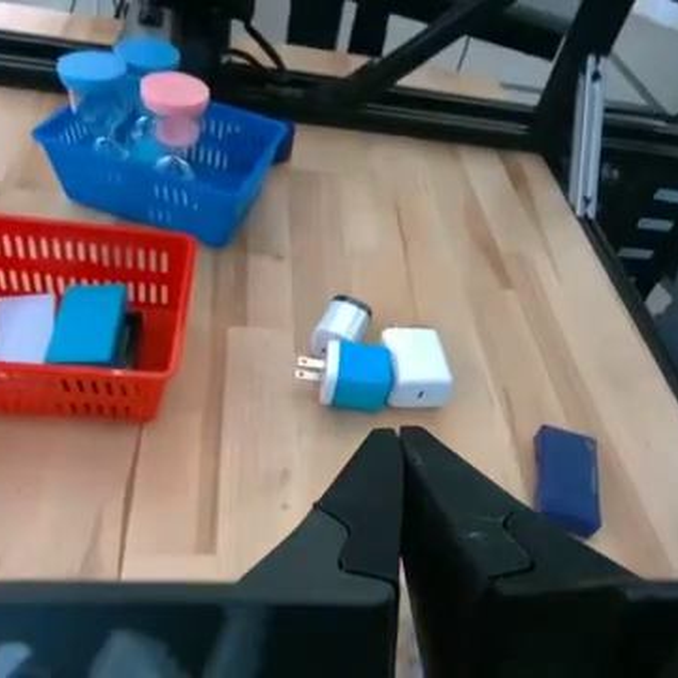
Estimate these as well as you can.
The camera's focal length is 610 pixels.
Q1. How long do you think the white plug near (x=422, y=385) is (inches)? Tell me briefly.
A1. I'd guess 2.0 inches.

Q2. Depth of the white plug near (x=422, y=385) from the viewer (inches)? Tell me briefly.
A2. The depth is 14.3 inches.

